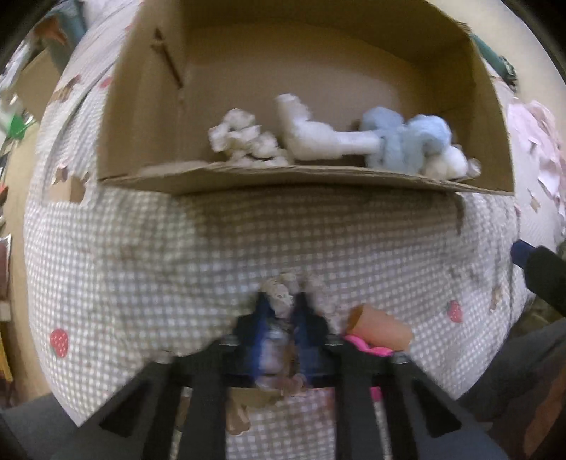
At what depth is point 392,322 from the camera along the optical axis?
13.0cm

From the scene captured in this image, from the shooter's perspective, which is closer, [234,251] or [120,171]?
[120,171]

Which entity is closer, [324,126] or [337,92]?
[324,126]

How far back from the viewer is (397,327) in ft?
0.427

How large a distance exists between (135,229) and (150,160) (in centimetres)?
5.0

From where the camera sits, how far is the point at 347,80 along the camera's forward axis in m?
0.159

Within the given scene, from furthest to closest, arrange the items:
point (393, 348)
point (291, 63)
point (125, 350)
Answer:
1. point (291, 63)
2. point (393, 348)
3. point (125, 350)

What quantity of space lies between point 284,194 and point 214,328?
94mm

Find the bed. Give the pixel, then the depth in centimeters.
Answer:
[142,248], 11.4 centimeters

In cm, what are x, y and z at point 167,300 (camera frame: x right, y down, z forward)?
(-6.8, 3.5, 11.4)

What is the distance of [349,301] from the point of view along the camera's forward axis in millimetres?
134

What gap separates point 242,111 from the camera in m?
0.140

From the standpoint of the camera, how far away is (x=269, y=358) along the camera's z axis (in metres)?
0.105

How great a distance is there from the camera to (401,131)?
0.123m

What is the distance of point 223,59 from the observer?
138 mm

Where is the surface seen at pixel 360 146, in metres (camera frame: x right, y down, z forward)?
(0.057, -0.067, 0.138)

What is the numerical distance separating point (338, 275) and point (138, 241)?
12.9 centimetres

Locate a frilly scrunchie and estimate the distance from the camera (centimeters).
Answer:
(283, 295), 11.6 centimeters

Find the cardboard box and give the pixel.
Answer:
(311, 180)

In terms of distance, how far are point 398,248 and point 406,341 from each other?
0.070 m
